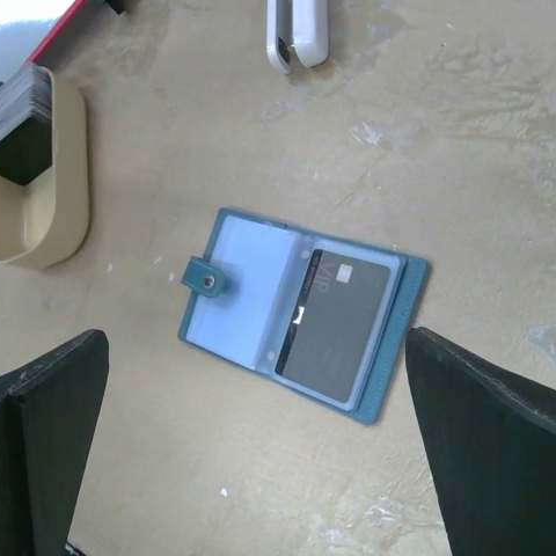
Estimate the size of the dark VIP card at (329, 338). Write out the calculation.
Real span ≈ 8.6 cm
Opposite edges: (313, 391), (355, 258)
Span in pixels = sqrt((355 - 313)^2 + (391 - 258)^2) = 139 px
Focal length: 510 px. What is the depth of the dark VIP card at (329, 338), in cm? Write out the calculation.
Depth = focal length * real span / span in pixels = 510 * 8.6 / 139 = 31.6 cm
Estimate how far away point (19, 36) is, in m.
0.503
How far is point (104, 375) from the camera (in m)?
0.148
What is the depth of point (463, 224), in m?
0.292
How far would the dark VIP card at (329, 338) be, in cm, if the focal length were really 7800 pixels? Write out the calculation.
Depth = focal length * real span / span in pixels = 7800 * 8.6 / 139 = 482.6 cm
